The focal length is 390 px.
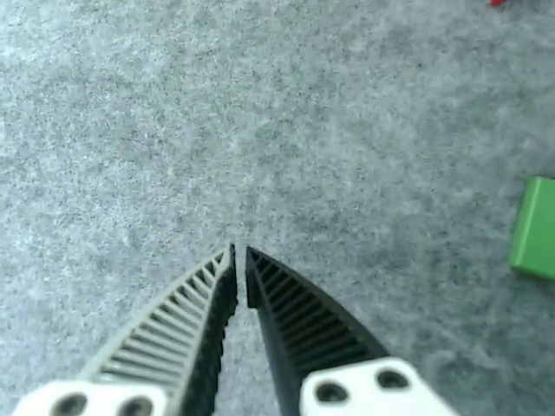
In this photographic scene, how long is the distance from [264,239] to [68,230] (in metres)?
0.084

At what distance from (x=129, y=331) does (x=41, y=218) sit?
106mm

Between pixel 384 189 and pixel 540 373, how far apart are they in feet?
0.270

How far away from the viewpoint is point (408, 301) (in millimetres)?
143

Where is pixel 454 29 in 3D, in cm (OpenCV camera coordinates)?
(7.1, -7.2, 15.5)

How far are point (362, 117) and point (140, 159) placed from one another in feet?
0.309

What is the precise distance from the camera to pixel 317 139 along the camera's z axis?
15.7 cm

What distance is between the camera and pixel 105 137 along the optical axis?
17.0 centimetres

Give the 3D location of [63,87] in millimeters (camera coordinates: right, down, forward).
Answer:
(-95, -55, 176)

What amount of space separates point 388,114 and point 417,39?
3.3 cm

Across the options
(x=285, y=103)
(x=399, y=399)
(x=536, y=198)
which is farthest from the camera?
(x=285, y=103)

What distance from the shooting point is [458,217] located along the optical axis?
14.5 centimetres

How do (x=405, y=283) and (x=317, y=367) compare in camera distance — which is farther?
(x=405, y=283)

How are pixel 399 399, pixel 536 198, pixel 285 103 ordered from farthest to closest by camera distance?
pixel 285 103 → pixel 536 198 → pixel 399 399

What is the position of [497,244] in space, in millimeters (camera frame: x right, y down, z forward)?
(80, 12, 142)

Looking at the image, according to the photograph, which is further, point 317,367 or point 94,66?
point 94,66

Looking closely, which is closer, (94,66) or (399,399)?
(399,399)

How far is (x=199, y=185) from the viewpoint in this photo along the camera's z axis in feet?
0.529

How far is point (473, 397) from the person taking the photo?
0.135m

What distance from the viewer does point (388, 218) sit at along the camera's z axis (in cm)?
14.8

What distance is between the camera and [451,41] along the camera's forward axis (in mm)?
155

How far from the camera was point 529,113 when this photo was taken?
0.146m

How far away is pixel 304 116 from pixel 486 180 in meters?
0.073
